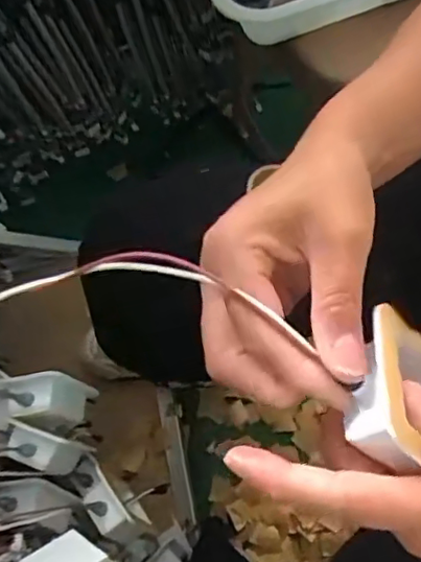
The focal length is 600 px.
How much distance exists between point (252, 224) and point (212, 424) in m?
0.81

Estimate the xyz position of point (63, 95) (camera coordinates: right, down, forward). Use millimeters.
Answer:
(-215, -279, 932)

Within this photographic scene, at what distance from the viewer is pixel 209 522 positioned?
81.7cm

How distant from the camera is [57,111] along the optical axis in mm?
947

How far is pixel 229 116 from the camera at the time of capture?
1163 millimetres

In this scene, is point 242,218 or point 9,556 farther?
point 9,556

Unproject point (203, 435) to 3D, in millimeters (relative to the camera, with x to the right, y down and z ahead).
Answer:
(-6, 250, 1004)

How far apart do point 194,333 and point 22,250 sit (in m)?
0.30

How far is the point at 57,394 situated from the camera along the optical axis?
545mm

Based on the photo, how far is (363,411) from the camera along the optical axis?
0.23m

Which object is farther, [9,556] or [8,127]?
[8,127]

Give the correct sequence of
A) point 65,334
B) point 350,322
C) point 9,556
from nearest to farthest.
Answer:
point 350,322 → point 9,556 → point 65,334

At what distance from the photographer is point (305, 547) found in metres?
0.92

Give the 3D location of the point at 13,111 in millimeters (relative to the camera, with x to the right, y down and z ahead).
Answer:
(-288, -255, 938)

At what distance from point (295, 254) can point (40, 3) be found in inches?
27.47

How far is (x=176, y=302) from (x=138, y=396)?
0.15 m

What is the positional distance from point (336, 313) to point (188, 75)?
88.0 cm

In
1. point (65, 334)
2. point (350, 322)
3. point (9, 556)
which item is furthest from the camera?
point (65, 334)

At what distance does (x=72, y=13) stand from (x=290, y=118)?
53.0 cm

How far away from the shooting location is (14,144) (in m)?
0.99

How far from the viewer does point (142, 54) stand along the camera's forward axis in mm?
971

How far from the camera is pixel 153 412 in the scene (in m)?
0.93
